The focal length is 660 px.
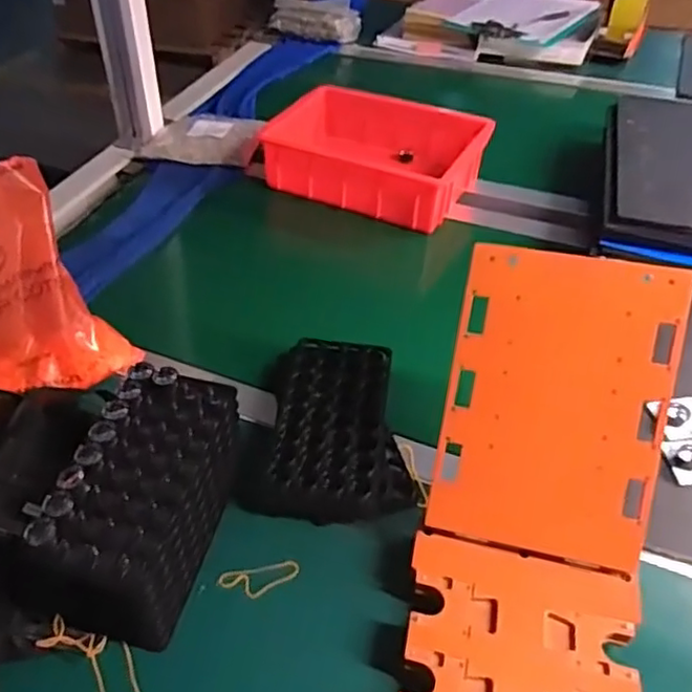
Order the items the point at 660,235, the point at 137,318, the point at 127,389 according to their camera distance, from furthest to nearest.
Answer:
the point at 137,318 → the point at 660,235 → the point at 127,389

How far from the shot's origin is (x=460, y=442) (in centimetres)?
54.6

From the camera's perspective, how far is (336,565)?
22.20 inches

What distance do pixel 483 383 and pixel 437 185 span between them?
402mm

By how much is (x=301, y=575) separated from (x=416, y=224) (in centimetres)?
51.5

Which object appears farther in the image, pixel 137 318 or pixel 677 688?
pixel 137 318

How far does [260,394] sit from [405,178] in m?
0.357

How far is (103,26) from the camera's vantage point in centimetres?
95.1

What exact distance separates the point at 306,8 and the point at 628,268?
3.372 feet

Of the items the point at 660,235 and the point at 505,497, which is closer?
the point at 505,497

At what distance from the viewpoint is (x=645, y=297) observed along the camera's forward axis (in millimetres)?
527

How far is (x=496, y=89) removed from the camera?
133.8 centimetres

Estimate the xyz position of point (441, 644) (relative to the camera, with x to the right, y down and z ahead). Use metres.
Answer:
(0.069, 0.219, 0.495)

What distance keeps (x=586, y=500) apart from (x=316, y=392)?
0.845ft

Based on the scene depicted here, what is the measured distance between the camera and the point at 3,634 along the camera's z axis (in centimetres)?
46.9

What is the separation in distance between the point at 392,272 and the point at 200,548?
1.855 feet

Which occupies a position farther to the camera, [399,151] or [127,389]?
[399,151]

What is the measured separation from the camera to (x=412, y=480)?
0.632 meters

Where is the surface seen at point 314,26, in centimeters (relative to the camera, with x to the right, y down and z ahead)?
(-6.6, -63.2, 131.2)

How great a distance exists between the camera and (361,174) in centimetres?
89.1

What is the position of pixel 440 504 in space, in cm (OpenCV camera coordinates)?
(7.6, 13.0, 55.1)

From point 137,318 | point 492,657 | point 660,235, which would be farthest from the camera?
point 137,318

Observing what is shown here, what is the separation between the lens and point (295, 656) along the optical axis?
0.526m
